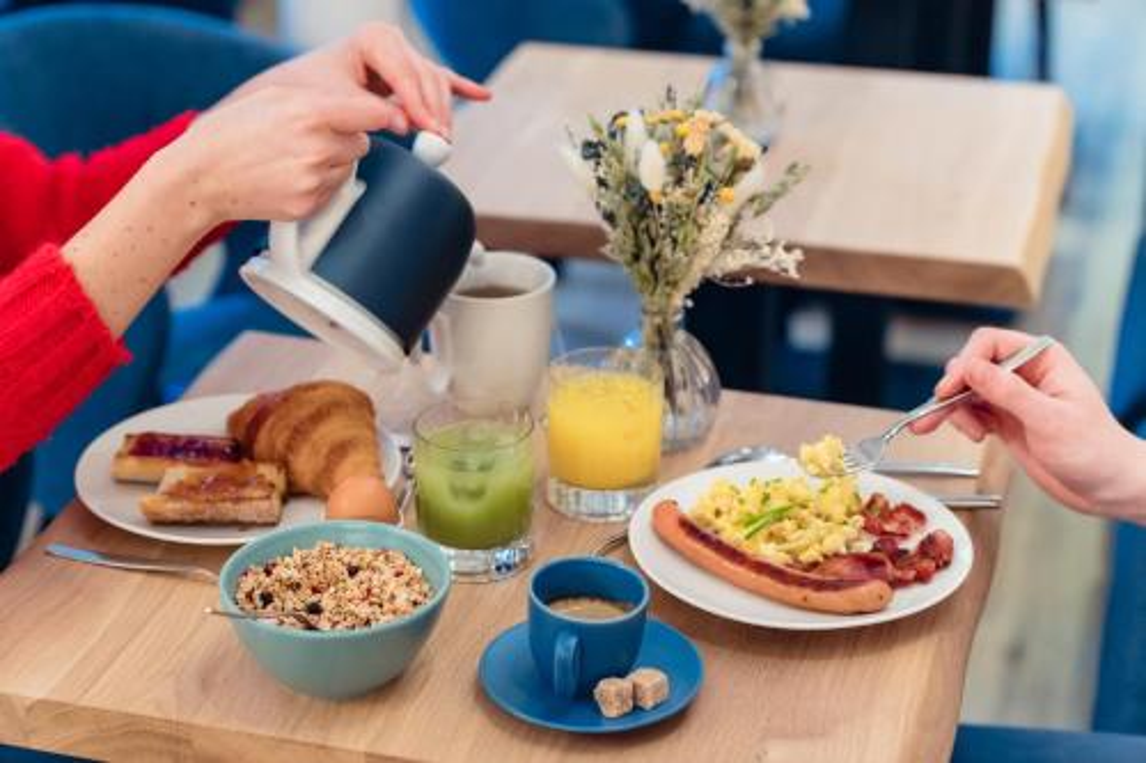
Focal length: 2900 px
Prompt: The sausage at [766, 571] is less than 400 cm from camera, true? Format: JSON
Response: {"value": true}

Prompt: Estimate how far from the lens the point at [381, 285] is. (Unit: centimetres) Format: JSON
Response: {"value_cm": 203.2}

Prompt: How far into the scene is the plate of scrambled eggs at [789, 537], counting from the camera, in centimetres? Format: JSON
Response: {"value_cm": 204.8}

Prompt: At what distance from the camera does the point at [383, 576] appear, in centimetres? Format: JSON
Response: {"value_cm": 193.1}

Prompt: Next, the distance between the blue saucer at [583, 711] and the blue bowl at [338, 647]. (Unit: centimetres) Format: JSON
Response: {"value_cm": 16.6}

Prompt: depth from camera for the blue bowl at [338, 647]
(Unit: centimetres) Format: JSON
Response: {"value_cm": 185.8}

